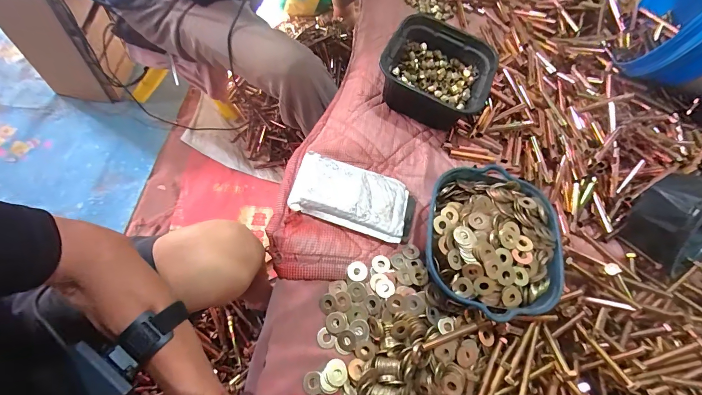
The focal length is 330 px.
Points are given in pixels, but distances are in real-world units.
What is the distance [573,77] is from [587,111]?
8.7 cm

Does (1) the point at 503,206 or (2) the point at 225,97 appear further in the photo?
(2) the point at 225,97

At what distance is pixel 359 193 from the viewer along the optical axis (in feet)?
1.528

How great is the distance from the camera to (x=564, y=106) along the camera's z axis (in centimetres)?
64.7

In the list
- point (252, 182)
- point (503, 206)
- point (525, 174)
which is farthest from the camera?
point (252, 182)

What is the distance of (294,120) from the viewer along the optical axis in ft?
2.431

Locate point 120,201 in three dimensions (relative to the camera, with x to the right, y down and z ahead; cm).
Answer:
(-61.8, 1.0, 88.4)

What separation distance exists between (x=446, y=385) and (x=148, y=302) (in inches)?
13.29

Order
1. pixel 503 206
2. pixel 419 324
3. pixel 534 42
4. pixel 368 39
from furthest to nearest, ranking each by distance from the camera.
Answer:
1. pixel 534 42
2. pixel 368 39
3. pixel 503 206
4. pixel 419 324

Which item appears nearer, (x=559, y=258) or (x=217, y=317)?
(x=559, y=258)

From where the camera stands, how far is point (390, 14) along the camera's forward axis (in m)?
0.690

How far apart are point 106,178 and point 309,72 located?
0.671m

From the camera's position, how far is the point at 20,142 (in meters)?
0.867

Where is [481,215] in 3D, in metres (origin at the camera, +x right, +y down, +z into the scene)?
(0.170, 0.023, 0.427)

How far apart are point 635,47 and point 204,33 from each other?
2.765 feet

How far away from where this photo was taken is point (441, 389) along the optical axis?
38.6 centimetres

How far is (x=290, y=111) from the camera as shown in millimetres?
718

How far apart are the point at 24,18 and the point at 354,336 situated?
3.338 feet

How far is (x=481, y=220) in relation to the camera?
42.3 cm

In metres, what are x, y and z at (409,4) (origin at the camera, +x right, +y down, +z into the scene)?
(0.123, -0.410, 0.699)

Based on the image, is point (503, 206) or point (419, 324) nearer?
point (419, 324)

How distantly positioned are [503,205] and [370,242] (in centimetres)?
18.8

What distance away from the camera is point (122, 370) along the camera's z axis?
0.306 metres
